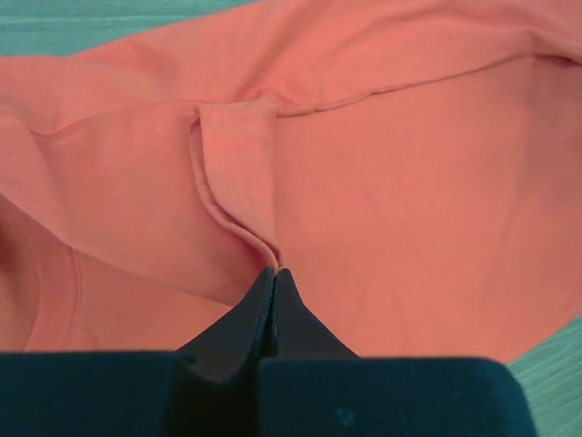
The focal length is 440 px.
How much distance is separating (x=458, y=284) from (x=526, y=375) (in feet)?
0.343

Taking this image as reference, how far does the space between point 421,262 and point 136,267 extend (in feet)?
0.701

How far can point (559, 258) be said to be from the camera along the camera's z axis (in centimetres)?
39.4

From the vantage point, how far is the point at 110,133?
0.875 feet

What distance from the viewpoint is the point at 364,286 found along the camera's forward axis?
0.323 meters

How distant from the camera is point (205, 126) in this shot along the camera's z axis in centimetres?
27.8

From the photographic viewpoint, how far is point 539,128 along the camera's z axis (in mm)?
408

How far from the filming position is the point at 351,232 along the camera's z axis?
0.326 meters

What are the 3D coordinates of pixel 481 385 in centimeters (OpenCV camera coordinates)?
(1.4, 1.3, 3.2)

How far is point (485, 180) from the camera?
37.7 cm

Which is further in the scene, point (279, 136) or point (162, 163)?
point (279, 136)

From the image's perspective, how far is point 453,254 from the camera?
1.165 feet

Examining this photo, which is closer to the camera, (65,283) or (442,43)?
(65,283)

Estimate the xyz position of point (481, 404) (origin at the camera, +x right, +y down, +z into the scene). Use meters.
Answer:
(0.014, 0.014, 0.031)

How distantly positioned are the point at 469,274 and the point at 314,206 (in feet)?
0.485

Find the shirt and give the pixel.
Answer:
[258, 236]

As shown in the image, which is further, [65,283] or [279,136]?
[279,136]
